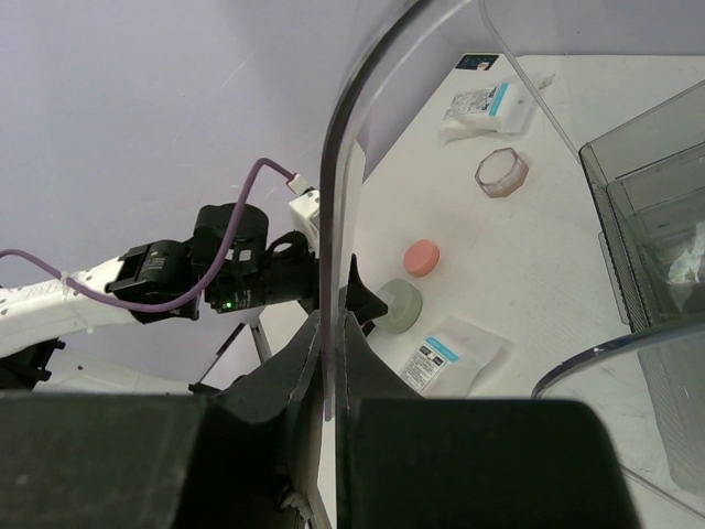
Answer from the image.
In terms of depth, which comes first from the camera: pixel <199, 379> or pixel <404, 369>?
pixel <404, 369>
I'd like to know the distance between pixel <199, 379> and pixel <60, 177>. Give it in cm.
52.0
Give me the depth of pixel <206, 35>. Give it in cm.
71.1
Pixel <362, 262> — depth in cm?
76.1
